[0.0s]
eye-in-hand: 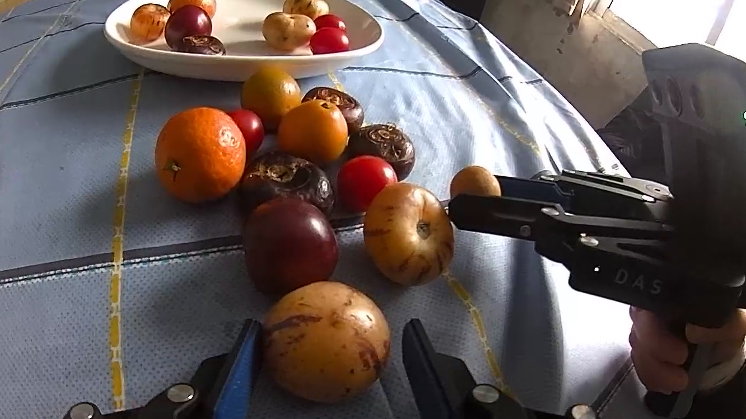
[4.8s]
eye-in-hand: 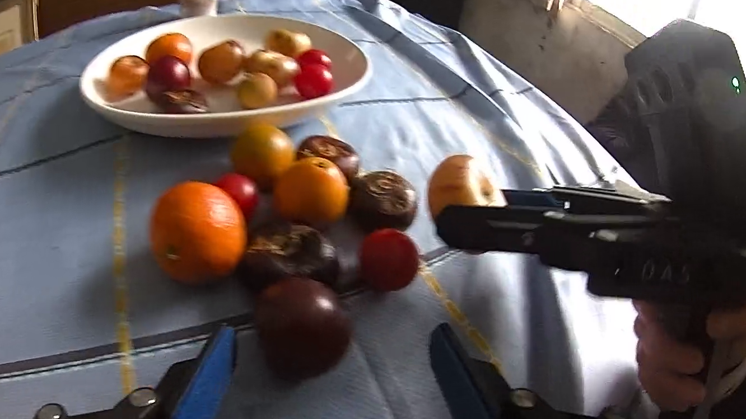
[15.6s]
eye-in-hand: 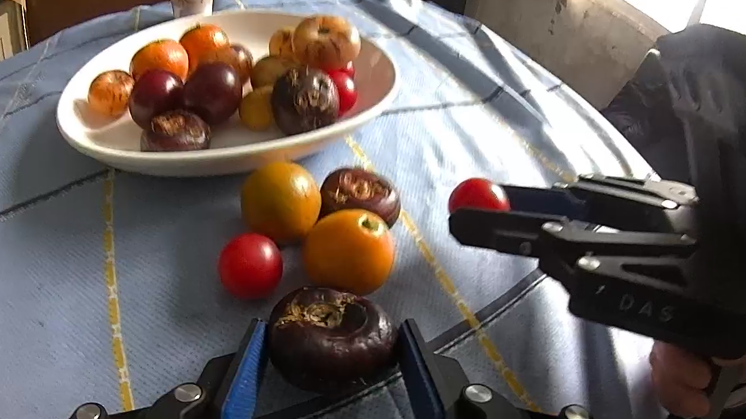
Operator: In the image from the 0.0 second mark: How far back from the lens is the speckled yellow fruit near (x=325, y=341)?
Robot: ~104 millimetres.
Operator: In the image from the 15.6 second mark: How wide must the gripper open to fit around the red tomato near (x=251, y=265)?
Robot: ~27 millimetres.
